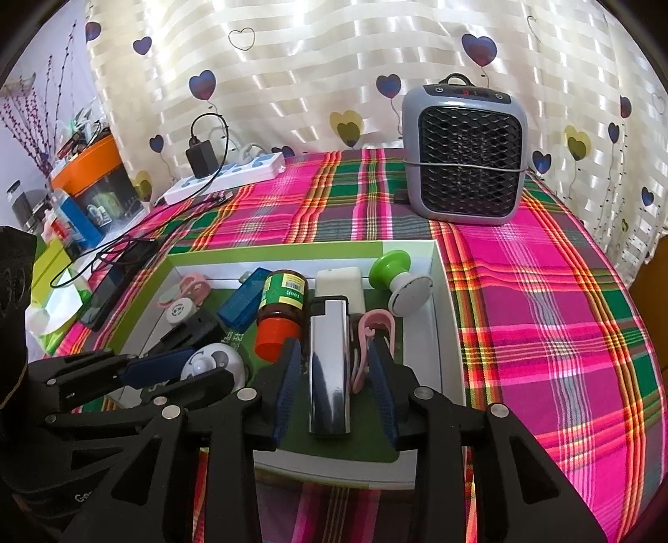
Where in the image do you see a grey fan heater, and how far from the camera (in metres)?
[464,150], 0.174 metres

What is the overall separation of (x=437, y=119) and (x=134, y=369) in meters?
0.276

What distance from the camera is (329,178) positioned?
35.2cm

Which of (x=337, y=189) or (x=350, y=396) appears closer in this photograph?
(x=350, y=396)

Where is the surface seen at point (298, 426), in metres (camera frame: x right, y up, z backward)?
(-0.018, -0.080, -0.125)

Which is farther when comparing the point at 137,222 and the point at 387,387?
the point at 137,222

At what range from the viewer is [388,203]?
0.880ft

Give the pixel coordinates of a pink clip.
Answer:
(372, 334)

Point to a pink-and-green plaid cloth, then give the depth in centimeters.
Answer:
(543,301), 14.8 centimeters

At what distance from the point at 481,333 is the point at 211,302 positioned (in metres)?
0.210

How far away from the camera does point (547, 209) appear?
22.8 cm

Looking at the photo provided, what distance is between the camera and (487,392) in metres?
0.116

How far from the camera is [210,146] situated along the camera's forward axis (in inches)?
15.80

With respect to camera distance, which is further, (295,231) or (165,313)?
(295,231)

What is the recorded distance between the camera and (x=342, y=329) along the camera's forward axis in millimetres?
136

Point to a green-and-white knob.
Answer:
[397, 276]

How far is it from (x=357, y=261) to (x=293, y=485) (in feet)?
0.493

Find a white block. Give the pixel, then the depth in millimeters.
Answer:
(338,286), 166 millimeters

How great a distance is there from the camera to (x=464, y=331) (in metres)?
0.148

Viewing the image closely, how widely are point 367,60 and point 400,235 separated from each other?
1.065ft

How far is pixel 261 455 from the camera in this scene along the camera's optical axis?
4.49 inches

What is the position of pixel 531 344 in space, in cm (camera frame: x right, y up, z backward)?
(13.0, -4.2, -12.7)

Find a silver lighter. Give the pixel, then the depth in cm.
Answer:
(329, 368), 12.6 cm
